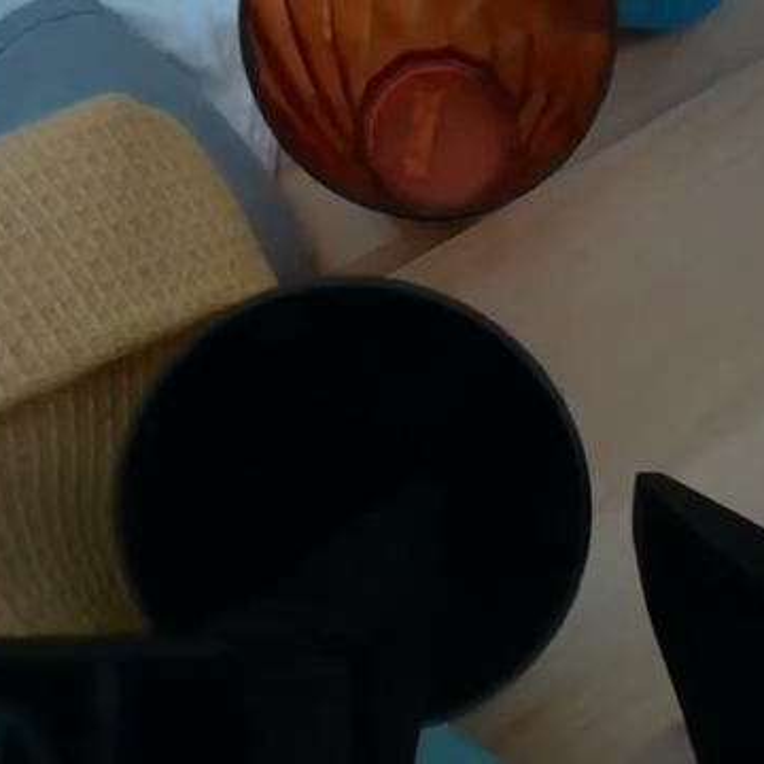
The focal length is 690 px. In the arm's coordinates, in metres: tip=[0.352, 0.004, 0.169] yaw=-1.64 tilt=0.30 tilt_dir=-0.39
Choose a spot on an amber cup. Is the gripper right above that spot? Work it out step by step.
Amber cup: pixel (385, 102)
Spot straight below the gripper: (478, 414)
Offset right in the image ≈ -0.028 m
Offset up in the image ≈ 0.082 m
Image right, in the arm's axes = (cos(yaw), sin(yaw)) = (cos(-1.64), sin(-1.64)) = (-0.069, -0.998)
Image up, in the arm's axes = (-sin(yaw), cos(yaw)) = (0.998, -0.069)
Move = offset right · image right + offset up · image up = -0.028 · (-0.069, -0.998) + 0.082 · (0.998, -0.069) = (0.084, 0.022) m
Goal = tip + move = (0.352, 0.004) + (0.084, 0.022) = (0.436, 0.026) m
Distance to move = √(0.084² + 0.022²) = 0.087 m
Lined up (within 0.02 m)? 0.087 ≥ 0.02, so no
